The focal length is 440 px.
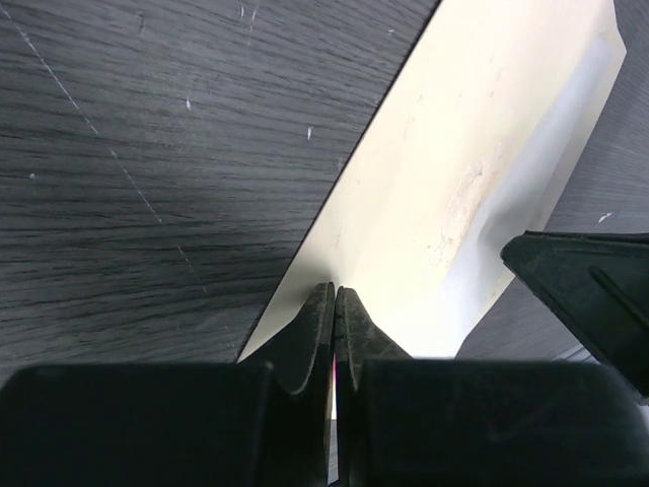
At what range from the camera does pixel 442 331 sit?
0.22 metres

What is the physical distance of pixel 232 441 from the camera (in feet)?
0.10

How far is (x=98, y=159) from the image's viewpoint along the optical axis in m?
0.09

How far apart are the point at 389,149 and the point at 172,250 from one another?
0.240 feet

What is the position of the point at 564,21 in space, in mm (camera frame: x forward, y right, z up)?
(171, 96, 89)

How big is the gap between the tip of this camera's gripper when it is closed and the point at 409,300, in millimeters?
50

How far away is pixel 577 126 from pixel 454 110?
11.5cm

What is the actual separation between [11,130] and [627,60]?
0.28 metres

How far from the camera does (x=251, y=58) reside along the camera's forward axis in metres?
0.10

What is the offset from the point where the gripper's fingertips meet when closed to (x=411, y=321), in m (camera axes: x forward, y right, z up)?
(0.047, 0.036, -0.016)

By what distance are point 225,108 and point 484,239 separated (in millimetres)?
148

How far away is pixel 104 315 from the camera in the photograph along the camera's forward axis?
4.10 inches

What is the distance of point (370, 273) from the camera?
0.16 metres

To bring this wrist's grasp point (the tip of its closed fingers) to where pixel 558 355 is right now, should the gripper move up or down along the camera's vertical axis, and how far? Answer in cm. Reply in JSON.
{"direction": "down", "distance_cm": 9.6}

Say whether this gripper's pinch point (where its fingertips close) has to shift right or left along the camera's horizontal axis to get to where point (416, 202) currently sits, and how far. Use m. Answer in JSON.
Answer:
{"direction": "right", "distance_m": 0.031}

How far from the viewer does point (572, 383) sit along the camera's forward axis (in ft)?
0.11

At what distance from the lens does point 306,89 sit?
0.368 feet

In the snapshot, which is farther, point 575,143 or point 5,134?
point 575,143

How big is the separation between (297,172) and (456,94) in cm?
6.6

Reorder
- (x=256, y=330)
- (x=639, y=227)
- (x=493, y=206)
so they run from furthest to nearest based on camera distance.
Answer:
(x=639, y=227), (x=493, y=206), (x=256, y=330)

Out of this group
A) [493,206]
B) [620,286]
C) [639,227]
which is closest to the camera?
[620,286]

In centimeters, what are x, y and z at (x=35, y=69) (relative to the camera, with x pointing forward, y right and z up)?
(7.6, -4.9, 3.0)

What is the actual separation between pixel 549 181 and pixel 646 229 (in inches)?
12.63

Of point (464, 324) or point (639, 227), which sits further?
point (639, 227)

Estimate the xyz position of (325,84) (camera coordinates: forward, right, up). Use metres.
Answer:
(0.115, 0.000, 0.042)

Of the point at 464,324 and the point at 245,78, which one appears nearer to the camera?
the point at 245,78

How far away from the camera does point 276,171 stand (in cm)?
11.7
